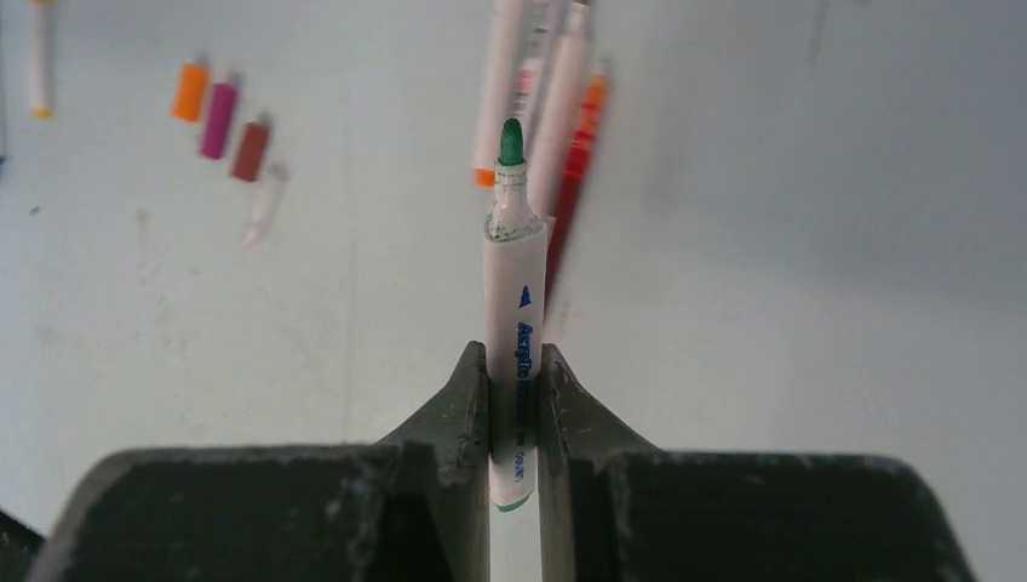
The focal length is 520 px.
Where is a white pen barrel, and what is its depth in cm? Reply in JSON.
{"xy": [515, 257], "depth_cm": 10.1}
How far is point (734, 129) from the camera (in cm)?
19.2
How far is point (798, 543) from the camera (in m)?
0.031
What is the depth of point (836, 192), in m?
0.181
